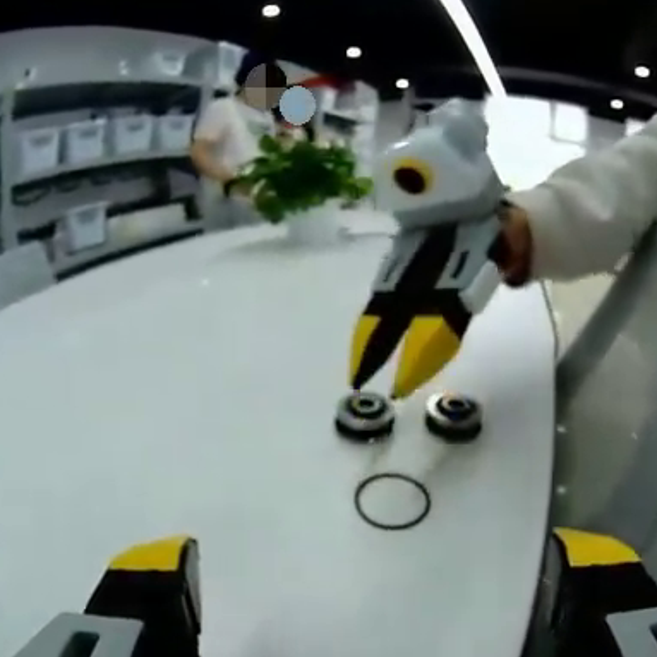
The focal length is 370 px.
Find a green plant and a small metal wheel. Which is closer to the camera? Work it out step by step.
Green plant: at (294, 177), depth ≈ 79.0 cm
Small metal wheel: at (453, 414), depth ≈ 25.4 cm
Comparison: 25.4 < 79.0
Closer to the camera: small metal wheel
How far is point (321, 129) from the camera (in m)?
3.18
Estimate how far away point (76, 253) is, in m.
1.62
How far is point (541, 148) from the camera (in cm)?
378.1
